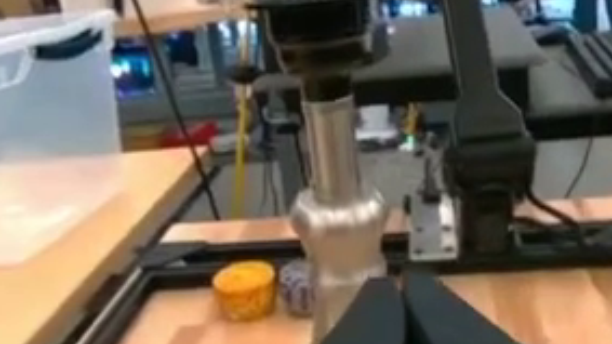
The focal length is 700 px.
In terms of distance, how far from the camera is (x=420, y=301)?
91 mm

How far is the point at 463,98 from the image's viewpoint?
56.4cm

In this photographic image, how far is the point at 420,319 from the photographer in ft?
0.280

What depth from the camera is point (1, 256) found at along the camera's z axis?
0.698 m

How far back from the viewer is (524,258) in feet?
1.922

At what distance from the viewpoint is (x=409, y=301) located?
0.298 ft

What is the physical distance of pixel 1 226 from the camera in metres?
0.694
